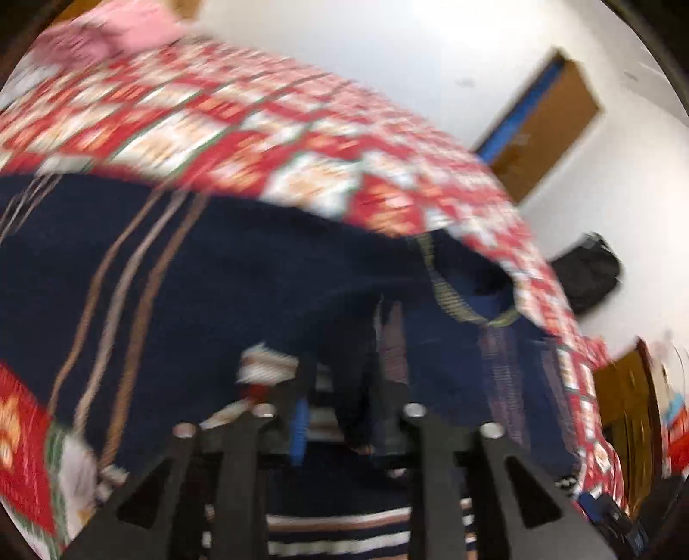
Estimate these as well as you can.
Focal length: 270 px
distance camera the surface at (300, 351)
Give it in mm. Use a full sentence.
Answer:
The surface at (300, 351) lies at roughly 133 millimetres from the camera.
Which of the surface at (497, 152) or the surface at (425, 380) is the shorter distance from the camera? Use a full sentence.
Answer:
In the depth comparison of the surface at (497, 152) and the surface at (425, 380), the closer one is the surface at (425, 380).
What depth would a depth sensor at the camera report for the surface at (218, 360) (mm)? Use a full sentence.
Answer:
From the viewpoint of this photo, the surface at (218, 360) is 114 millimetres away.
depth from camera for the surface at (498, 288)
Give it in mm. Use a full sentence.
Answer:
The picture puts the surface at (498, 288) at a depth of 252 millimetres.
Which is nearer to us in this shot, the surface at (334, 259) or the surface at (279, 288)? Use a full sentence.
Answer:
Of the surface at (334, 259) and the surface at (279, 288), the camera is closer to the surface at (279, 288).
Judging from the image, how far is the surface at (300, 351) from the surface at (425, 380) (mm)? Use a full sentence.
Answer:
Measured point to point, the surface at (300, 351) and the surface at (425, 380) are 84 millimetres apart.
